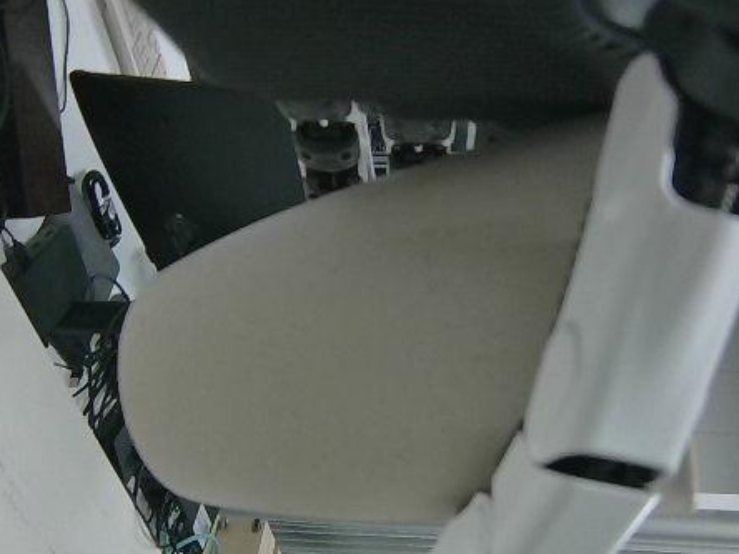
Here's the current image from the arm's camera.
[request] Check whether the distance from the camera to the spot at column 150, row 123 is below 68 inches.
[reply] Yes.
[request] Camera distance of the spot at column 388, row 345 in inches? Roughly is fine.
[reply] 4 inches.
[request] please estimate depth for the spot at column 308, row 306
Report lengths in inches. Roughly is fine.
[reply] 5 inches.
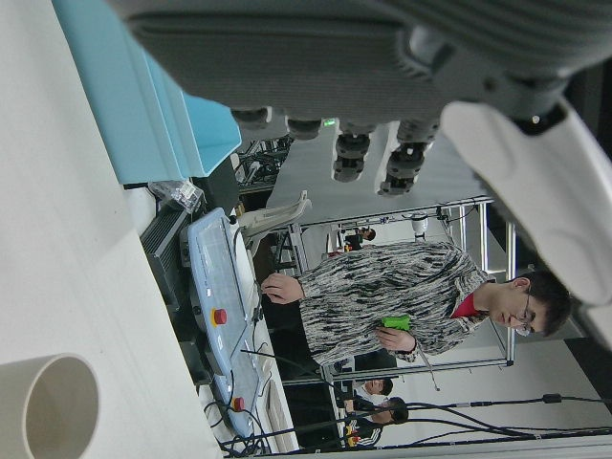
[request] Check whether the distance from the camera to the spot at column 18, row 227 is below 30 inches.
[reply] Yes.
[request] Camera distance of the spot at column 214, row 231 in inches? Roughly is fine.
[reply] 36 inches.
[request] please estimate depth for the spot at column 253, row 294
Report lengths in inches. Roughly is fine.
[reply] 57 inches.
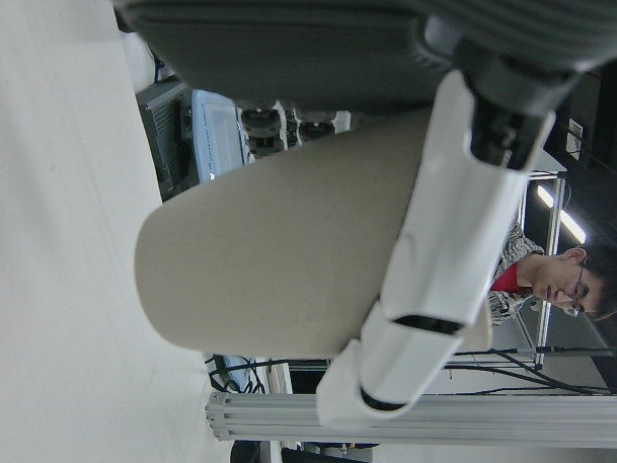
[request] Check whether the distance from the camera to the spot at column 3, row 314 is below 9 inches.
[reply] No.
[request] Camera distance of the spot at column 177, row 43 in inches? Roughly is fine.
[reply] 3 inches.
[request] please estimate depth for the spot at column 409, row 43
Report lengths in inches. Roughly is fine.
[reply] 3 inches.
